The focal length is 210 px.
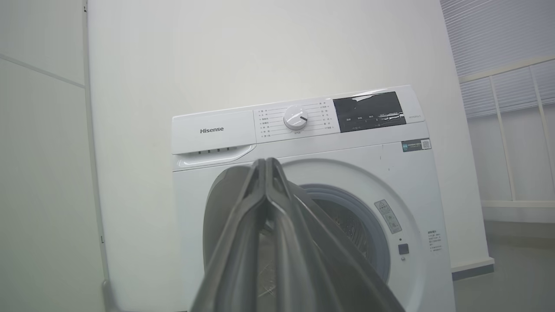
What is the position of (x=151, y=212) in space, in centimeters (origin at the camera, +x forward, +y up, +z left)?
(104.7, -30.8, 61.1)

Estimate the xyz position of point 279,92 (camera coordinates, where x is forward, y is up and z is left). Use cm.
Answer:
(107.5, 29.6, -1.7)

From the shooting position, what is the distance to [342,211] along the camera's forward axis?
490 millimetres

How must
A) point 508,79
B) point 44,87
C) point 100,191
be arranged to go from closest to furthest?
point 44,87 < point 100,191 < point 508,79

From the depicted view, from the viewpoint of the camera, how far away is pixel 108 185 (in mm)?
1049

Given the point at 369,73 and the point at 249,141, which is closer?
the point at 249,141

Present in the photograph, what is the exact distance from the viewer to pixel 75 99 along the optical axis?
37.30 inches

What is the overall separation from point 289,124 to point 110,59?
44.65 inches

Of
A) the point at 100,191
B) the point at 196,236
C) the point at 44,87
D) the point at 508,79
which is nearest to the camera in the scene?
the point at 196,236

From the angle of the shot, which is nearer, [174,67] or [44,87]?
[44,87]

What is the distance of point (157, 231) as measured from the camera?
1.045 metres

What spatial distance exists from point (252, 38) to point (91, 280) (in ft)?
4.572

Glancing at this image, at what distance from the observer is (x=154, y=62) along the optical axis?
3.525ft

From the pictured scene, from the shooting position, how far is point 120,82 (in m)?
1.068

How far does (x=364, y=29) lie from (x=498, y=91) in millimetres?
1255

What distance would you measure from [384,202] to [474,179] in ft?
3.084

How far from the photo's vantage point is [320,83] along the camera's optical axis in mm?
1078

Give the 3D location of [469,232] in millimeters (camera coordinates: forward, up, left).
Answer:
(1041, -416, -987)

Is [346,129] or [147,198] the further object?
[147,198]

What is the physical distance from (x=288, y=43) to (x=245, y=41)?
0.221m

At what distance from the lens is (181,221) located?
0.473 metres

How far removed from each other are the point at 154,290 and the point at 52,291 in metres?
0.404

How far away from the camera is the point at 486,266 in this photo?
1.029 m
